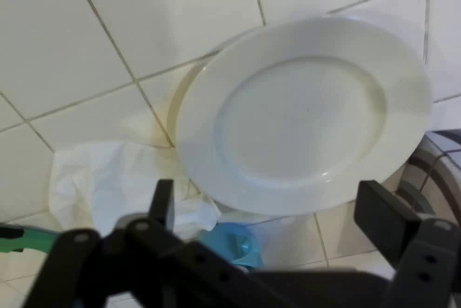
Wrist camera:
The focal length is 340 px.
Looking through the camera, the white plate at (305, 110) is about 11.5 inches away.
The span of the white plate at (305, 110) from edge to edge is 8.2 inches.
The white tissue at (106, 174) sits 13.2 inches from the camera.
